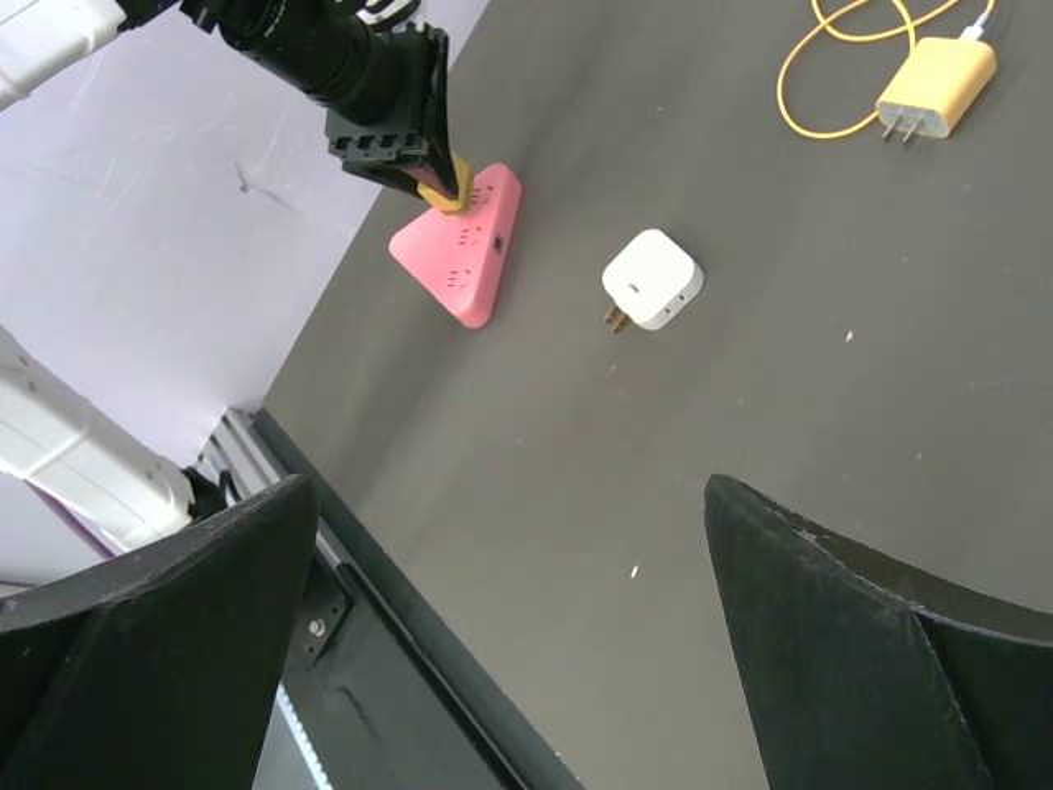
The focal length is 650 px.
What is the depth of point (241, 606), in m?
0.107
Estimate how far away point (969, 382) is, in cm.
31.7
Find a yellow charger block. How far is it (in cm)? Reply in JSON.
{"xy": [945, 73], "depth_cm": 35.2}
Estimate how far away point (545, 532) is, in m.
0.449
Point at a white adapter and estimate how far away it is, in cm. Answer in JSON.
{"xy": [652, 278], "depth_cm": 44.5}
